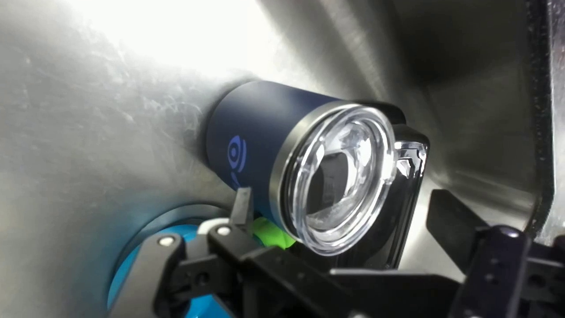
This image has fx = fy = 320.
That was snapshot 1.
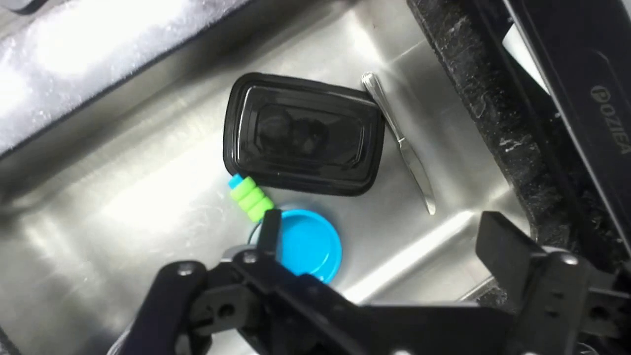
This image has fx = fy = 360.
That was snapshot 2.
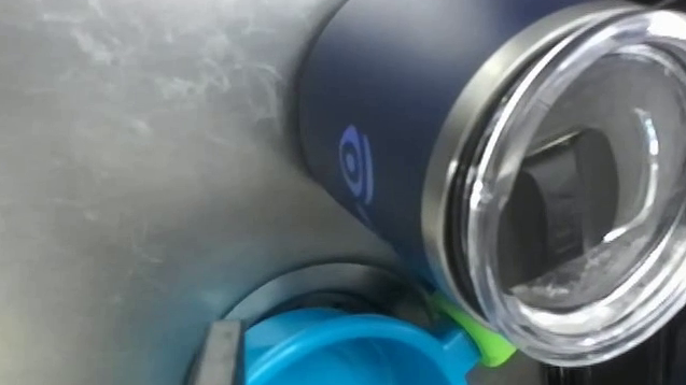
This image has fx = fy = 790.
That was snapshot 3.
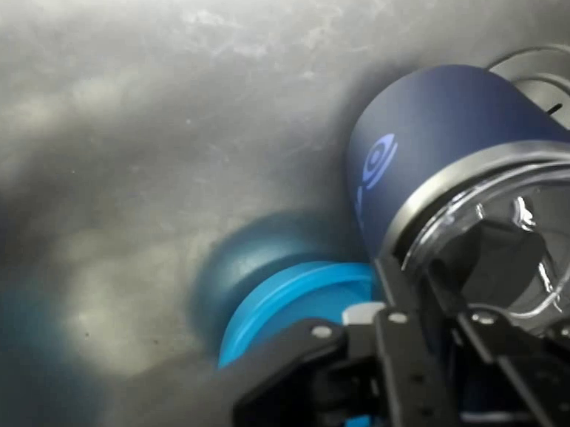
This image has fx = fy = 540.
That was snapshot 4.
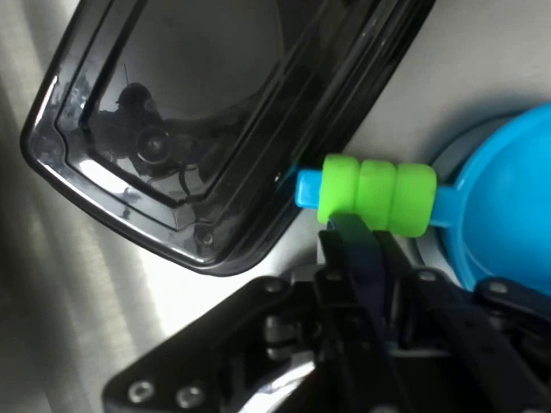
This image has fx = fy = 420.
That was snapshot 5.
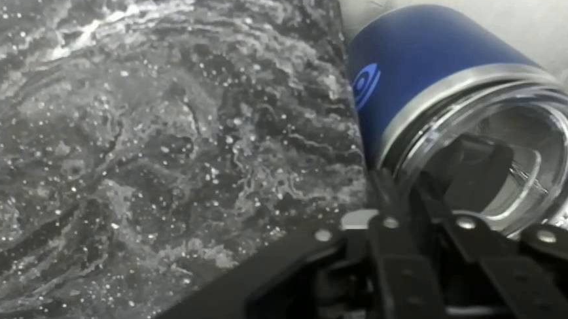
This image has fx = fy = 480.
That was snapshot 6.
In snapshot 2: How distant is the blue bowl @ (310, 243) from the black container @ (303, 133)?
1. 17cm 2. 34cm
1

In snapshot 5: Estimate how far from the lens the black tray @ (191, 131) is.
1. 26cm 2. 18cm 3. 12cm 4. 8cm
2

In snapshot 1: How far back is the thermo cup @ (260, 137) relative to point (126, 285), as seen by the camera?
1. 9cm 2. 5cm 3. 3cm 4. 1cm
1

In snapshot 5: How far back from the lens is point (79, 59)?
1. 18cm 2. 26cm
1

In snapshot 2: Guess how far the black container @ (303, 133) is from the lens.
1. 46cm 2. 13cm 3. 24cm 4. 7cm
1

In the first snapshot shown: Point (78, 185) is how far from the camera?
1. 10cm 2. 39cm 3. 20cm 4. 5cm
3

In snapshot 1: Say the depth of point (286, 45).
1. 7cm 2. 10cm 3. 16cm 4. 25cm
4

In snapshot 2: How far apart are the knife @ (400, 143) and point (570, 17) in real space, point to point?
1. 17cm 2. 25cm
2

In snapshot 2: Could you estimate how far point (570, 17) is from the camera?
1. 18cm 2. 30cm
2

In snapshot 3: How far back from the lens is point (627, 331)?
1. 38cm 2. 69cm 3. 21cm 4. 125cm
3

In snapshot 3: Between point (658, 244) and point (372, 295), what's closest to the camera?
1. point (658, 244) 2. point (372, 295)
1

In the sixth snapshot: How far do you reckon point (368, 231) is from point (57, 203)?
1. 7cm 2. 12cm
2

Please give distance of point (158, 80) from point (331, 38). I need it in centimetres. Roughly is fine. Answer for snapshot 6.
6cm.

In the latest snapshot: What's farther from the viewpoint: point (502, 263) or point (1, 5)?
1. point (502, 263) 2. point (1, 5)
2

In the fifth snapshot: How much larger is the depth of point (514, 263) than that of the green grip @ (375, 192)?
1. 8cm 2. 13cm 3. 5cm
3

